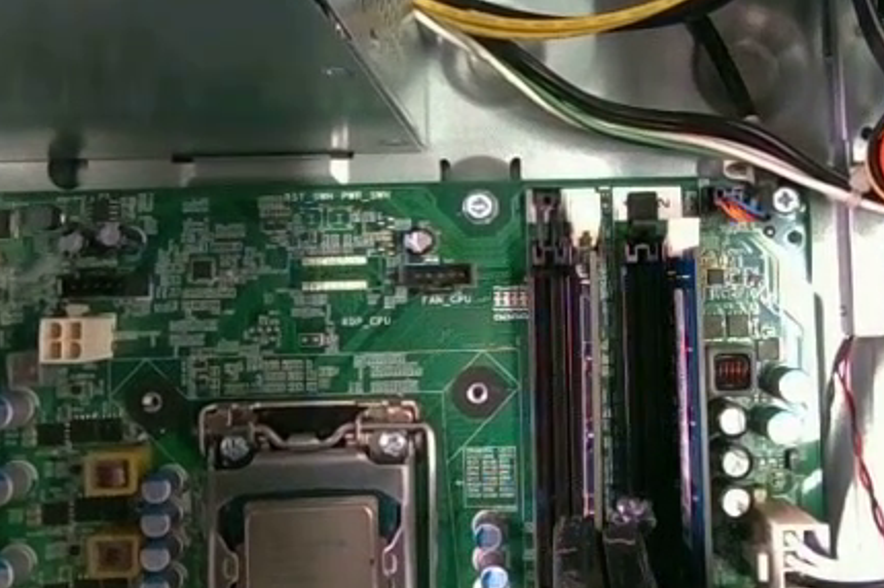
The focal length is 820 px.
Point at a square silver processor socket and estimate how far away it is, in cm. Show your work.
Pixel: (309, 545)
Endpoints: (243, 571), (379, 571)
Size in pixels = 379 - 243 = 136 px
Physical size ≈ 3.0 cm
Depth = focal length × physical size / size in pixels = 820 × 3.0 / 136 = 18.1 cm
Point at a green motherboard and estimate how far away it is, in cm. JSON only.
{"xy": [212, 426], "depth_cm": 18.5}
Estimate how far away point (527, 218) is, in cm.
19.1
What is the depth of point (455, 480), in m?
0.189
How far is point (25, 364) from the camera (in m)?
0.182
